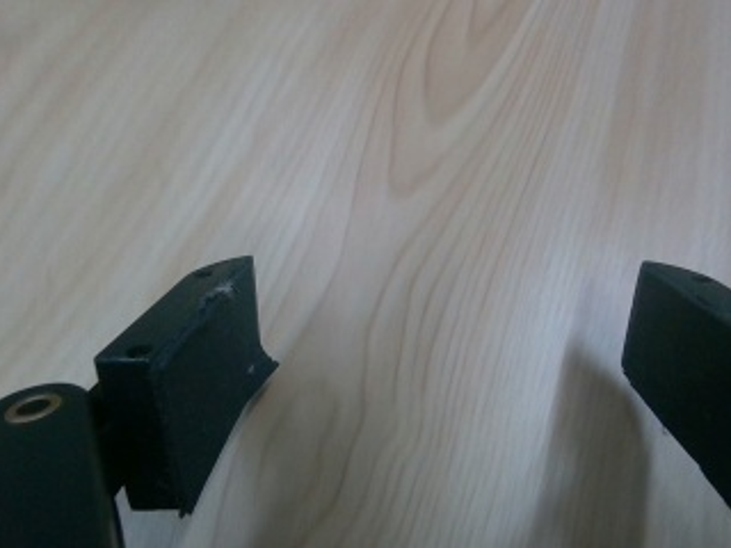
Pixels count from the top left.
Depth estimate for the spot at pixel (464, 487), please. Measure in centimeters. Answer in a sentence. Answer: The spot at pixel (464, 487) appears at a camera distance of 9.5 centimeters.
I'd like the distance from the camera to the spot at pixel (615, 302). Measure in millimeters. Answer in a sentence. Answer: Along the camera's viewing axis, the spot at pixel (615, 302) is 110 millimeters out.
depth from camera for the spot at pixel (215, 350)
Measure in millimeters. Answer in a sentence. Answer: From the lens, the spot at pixel (215, 350) is about 78 millimeters away.
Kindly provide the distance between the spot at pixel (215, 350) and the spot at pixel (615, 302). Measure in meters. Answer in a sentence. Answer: The spot at pixel (215, 350) and the spot at pixel (615, 302) are 0.087 meters apart.
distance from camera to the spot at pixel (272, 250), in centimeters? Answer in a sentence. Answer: Measured from the camera, the spot at pixel (272, 250) is 12.2 centimeters away.
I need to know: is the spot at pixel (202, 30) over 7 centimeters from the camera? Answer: Yep
